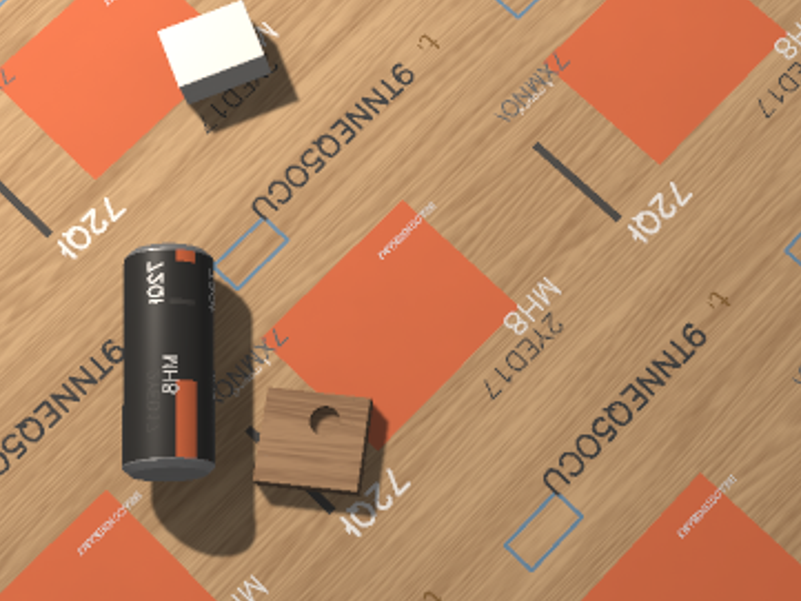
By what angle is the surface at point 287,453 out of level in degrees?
0 degrees
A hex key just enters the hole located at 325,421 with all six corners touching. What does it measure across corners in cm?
1.8 cm
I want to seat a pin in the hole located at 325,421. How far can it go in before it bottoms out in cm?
0.6 cm
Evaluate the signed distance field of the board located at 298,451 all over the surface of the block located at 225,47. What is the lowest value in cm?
19.6 cm
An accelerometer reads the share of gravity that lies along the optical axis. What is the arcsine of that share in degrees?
74 degrees
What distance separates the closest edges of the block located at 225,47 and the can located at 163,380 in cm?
10.7 cm
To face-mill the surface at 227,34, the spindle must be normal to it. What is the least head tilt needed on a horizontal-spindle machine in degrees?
90 degrees
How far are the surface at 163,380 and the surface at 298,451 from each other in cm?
9.0 cm
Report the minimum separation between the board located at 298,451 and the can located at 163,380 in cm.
2.3 cm
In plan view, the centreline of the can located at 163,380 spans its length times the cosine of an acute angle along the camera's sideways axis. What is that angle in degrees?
88 degrees
